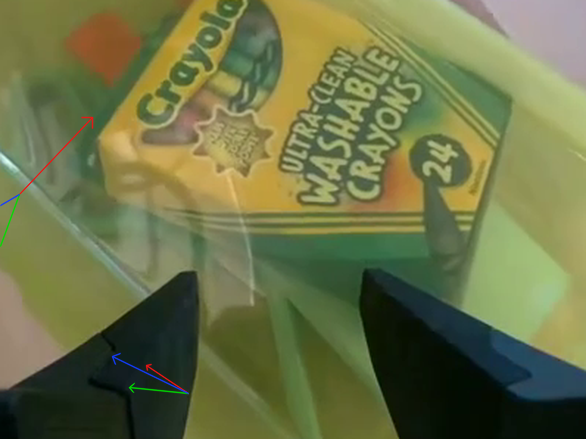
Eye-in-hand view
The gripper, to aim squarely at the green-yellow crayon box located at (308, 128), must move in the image up.
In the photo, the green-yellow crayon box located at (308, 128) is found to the right of the gripper.
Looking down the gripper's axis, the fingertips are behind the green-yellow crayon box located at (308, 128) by 74mm.
